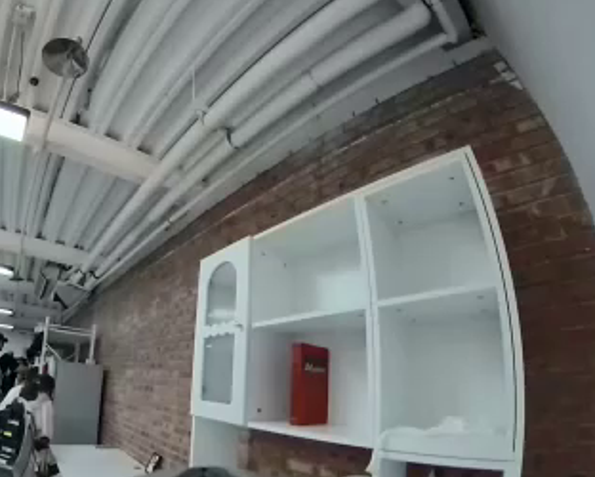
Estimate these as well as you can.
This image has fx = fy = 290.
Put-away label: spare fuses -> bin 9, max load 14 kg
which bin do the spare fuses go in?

The spare fuses go in bin 9.

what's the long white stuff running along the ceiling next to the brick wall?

Overhead pipes

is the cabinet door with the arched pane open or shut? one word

Shut

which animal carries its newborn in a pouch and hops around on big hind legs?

That's a kangaroo.

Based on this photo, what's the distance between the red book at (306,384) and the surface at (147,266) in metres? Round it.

Approximately 2.1 m

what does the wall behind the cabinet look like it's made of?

It looks like it's made of brick.

